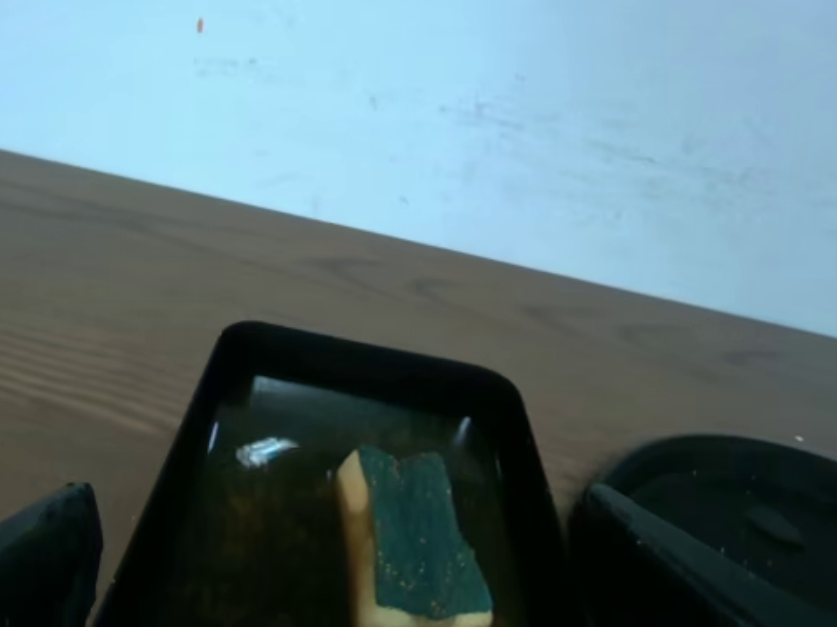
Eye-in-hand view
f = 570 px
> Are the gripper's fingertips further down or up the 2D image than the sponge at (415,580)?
Up.
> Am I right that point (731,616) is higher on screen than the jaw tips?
No.
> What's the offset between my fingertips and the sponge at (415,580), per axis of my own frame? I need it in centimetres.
3.3 cm to the right, then 13.2 cm down, then 9.2 cm forward.
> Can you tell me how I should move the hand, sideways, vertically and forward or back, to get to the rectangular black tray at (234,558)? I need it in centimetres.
4.6 cm to the left, then 14.1 cm down, then 11.2 cm forward.
